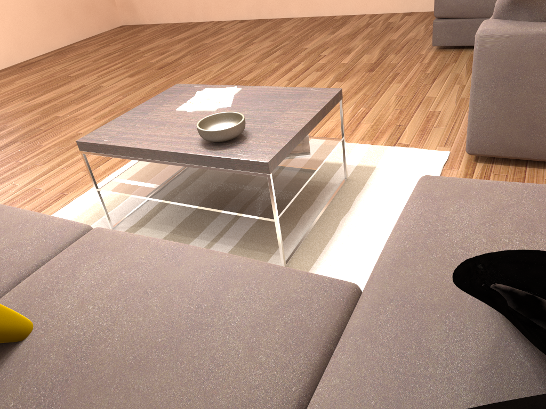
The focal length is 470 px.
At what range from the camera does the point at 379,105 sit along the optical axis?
12.2ft

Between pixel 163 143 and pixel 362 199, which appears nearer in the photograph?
pixel 163 143

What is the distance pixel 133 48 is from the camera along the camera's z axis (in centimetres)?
682

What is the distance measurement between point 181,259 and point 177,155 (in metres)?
0.81

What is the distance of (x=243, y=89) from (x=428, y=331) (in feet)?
6.55

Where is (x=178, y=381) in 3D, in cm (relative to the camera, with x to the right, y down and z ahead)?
(-20, 38, 103)

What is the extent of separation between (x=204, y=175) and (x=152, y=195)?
0.95 ft

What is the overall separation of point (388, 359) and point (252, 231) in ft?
4.97

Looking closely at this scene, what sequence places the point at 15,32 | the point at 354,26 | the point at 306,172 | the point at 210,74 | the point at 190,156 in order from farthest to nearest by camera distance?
1. the point at 15,32
2. the point at 354,26
3. the point at 210,74
4. the point at 306,172
5. the point at 190,156

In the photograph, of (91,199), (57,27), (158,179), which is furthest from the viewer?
(57,27)

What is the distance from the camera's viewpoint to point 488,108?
8.32 feet

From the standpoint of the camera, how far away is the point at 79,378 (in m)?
1.07

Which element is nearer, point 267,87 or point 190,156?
point 190,156

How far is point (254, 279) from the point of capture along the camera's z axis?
129cm

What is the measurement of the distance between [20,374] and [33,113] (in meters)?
4.35

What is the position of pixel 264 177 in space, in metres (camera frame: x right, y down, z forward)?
(-0.04, -0.14, 2.40)

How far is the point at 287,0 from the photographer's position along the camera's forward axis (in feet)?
23.1

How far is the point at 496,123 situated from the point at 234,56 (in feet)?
12.2

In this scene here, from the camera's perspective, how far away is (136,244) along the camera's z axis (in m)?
1.52

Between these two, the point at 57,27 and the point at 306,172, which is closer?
the point at 306,172

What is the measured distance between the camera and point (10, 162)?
376 centimetres

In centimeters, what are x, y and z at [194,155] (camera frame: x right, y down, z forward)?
(-34, -21, 206)

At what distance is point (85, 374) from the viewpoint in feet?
3.51
